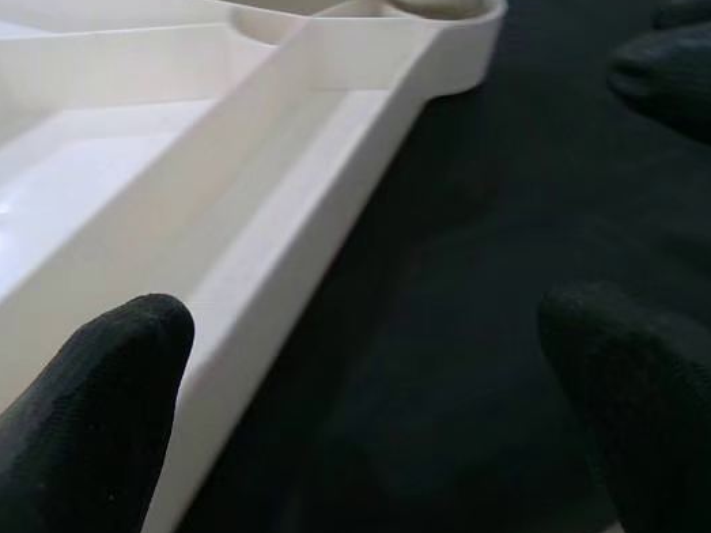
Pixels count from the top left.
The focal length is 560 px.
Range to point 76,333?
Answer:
about 7.9 centimeters
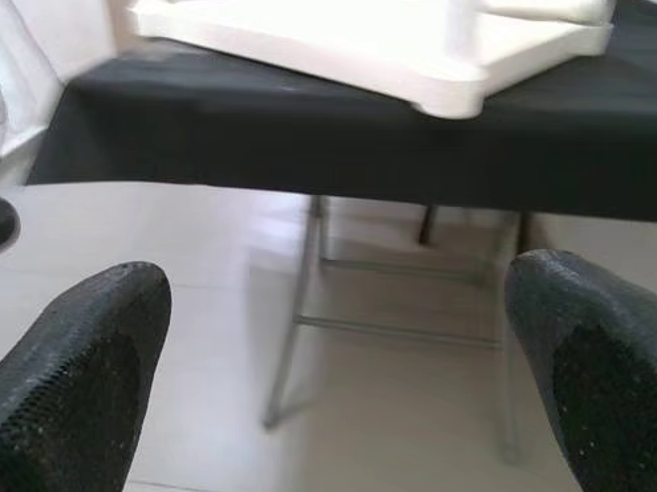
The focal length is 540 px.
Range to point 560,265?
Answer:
about 9.0 centimeters
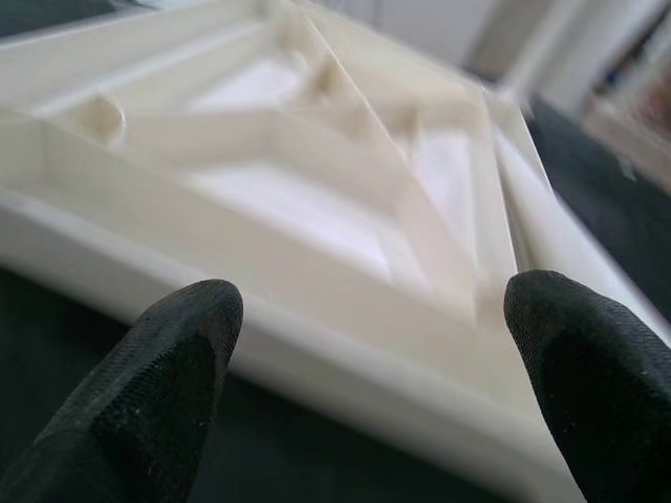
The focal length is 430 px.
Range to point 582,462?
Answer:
about 7.2 centimeters
